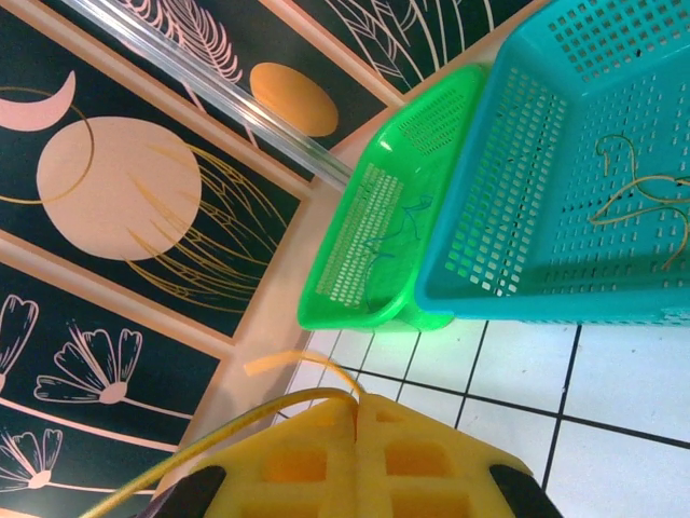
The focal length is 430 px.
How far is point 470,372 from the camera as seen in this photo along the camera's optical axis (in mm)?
420

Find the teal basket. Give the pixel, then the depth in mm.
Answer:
(508, 193), 422 mm

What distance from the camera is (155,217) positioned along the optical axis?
0.747 meters

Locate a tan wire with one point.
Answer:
[237,428]

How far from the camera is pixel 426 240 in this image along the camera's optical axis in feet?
1.372

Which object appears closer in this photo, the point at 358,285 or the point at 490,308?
the point at 490,308

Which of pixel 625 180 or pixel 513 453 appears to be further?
pixel 625 180

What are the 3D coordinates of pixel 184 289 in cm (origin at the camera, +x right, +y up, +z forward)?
(-28.5, -4.7, 75.8)

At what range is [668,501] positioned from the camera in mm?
247

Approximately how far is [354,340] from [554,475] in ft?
1.192

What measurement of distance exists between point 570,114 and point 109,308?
0.720 meters

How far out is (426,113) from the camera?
63.7 centimetres

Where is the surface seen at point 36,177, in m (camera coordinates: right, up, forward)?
(-0.488, 0.136, 0.667)

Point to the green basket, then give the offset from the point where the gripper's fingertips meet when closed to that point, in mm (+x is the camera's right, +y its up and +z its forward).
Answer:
[377,216], offset (52, 111, 604)

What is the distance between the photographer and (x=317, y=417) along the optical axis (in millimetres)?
81

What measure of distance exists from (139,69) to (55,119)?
167 mm

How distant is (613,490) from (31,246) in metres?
0.783

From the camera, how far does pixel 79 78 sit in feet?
2.321

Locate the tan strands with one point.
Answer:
[640,201]

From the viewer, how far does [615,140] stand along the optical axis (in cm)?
40.7

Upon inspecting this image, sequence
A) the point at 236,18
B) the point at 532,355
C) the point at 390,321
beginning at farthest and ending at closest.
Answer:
the point at 236,18 → the point at 390,321 → the point at 532,355
